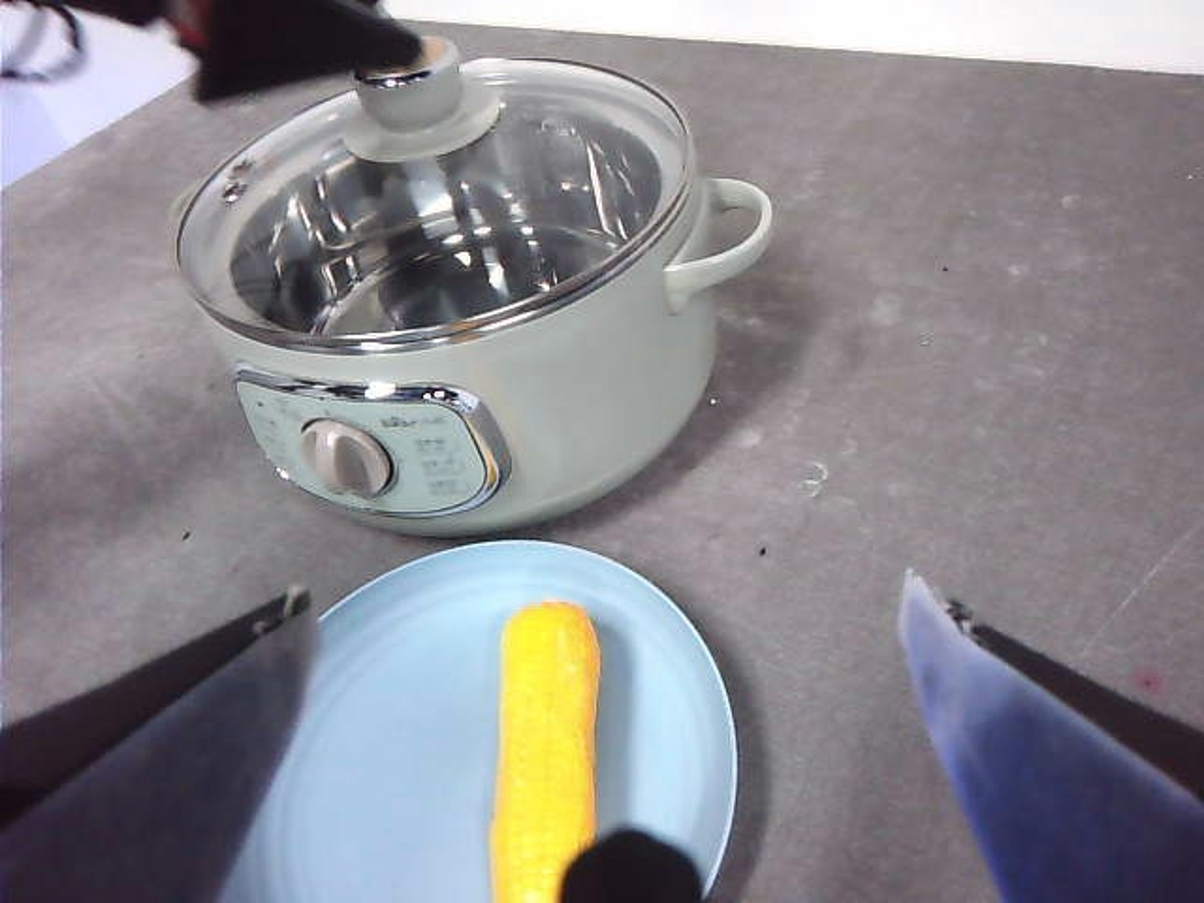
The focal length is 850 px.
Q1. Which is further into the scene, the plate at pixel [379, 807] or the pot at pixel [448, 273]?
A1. The pot.

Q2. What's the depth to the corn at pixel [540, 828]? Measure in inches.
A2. Around 11.6 inches.

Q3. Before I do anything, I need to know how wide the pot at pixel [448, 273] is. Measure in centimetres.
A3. Around 23.4 centimetres.

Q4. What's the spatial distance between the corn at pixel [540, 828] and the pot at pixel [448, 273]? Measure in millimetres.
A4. Around 325 millimetres.

